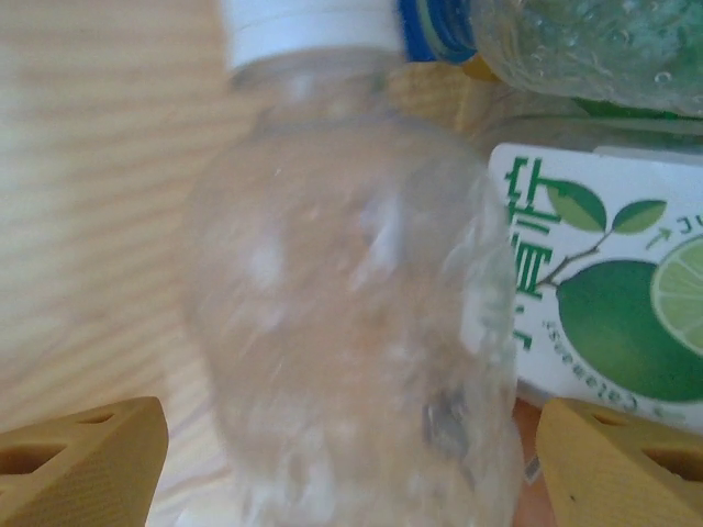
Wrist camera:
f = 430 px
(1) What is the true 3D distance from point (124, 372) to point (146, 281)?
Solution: 2.1 cm.
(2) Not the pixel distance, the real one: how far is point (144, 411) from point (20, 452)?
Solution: 2.0 cm.
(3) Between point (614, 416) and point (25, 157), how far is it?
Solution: 11.1 cm.
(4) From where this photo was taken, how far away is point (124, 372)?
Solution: 9.4 cm.
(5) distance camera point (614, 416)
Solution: 8.0 cm.
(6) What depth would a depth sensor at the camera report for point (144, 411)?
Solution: 8.6 cm.
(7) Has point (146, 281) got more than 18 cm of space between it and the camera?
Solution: No.
